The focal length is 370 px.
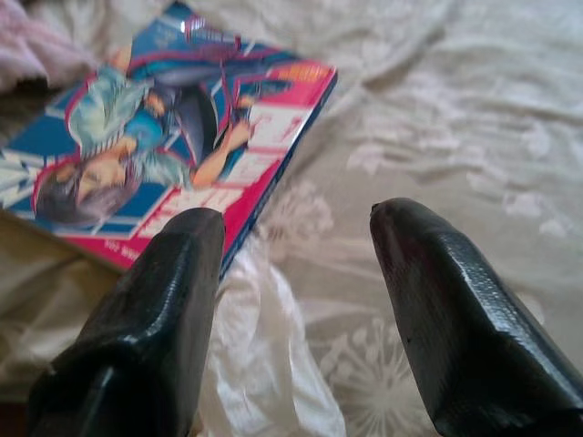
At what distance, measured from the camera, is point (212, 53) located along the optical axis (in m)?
0.280

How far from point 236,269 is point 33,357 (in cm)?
11.1

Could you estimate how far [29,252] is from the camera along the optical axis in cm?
19.7

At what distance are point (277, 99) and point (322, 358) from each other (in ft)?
0.572

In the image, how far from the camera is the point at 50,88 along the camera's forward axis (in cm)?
25.1

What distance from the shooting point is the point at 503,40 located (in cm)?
33.9

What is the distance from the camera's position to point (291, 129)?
0.812 feet

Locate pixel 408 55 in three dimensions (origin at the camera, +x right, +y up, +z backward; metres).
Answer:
(0.109, 0.143, -0.316)

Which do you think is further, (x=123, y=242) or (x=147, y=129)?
(x=147, y=129)

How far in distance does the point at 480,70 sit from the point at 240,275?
0.909 ft

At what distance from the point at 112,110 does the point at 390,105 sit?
19.9 cm

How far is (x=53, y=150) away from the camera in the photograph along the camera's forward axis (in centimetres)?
21.6

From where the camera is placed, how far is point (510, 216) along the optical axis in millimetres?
238

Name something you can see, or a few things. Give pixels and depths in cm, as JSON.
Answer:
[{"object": "crumpled white scrap", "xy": [265, 383], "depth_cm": 18.0}, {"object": "book", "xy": [173, 145], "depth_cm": 22.9}]

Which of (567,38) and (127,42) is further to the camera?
(567,38)

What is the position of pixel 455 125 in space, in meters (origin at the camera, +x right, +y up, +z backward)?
(0.132, 0.071, -0.277)

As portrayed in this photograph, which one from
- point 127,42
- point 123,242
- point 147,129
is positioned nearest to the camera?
point 123,242

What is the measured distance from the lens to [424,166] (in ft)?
0.833
